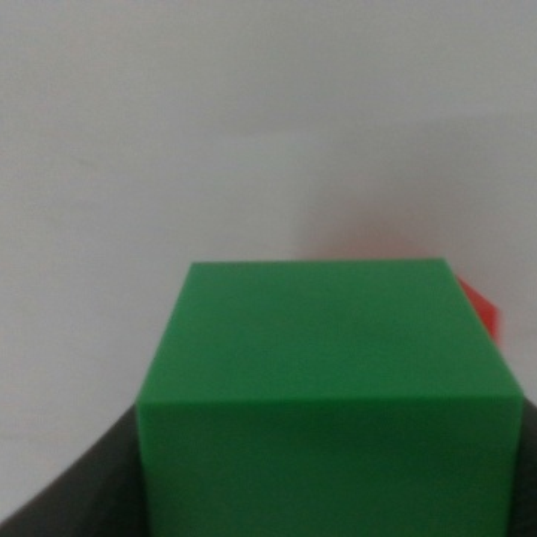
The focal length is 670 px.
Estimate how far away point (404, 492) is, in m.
0.102
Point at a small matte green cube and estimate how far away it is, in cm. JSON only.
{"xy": [330, 402], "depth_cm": 9.9}
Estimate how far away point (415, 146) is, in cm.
21.0
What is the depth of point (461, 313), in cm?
14.2
